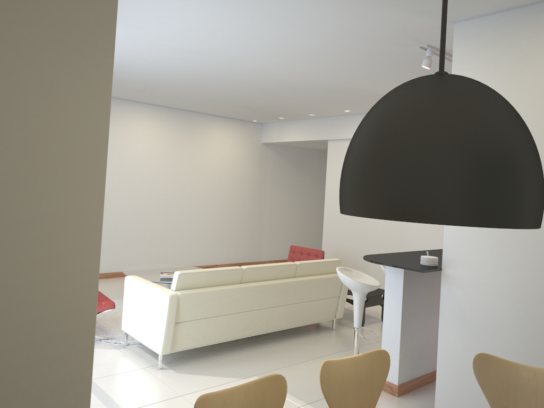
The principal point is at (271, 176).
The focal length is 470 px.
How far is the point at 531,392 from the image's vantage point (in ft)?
8.40

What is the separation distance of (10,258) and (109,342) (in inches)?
133

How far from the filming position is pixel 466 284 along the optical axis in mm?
3591

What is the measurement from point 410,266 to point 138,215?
20.0ft

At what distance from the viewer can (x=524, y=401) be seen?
2.57 meters

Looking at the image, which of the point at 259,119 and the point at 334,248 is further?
the point at 259,119

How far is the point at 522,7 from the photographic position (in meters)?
3.41

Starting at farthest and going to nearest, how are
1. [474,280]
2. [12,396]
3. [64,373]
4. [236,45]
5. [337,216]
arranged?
[337,216], [236,45], [474,280], [64,373], [12,396]

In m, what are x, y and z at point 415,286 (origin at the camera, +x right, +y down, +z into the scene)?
(1.32, 1.01, 4.30)

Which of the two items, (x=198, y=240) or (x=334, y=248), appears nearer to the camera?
(x=334, y=248)

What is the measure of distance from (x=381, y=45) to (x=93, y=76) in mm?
3019

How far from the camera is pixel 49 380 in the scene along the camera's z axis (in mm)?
2195

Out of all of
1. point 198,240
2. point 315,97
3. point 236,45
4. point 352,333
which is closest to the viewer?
point 236,45

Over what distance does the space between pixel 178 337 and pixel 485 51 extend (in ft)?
12.0

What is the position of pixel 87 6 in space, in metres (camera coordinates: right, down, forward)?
(-0.89, -0.82, 2.27)

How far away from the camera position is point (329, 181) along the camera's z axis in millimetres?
9065

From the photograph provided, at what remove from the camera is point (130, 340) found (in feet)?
16.9

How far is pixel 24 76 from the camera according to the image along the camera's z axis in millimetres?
2098

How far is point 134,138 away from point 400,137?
25.8 ft

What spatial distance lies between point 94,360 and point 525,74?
4483 millimetres

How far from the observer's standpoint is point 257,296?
5.02 meters

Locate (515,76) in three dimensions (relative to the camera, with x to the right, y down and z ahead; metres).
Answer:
(1.77, -0.72, 3.42)

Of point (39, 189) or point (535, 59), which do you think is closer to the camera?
point (39, 189)
